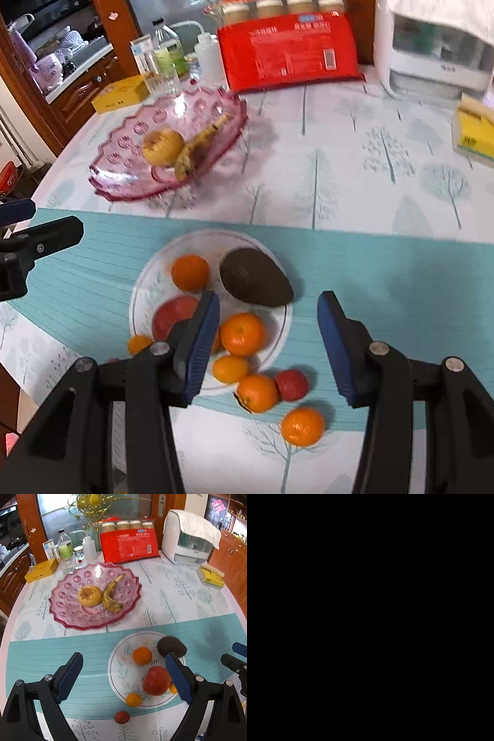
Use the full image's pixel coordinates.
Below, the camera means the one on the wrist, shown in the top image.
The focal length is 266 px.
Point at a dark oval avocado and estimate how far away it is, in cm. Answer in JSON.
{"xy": [256, 284], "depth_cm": 25.7}
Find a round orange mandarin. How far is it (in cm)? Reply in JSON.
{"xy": [191, 272], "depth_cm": 28.0}
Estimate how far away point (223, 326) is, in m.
0.248
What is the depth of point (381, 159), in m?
0.375
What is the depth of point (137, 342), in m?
0.250
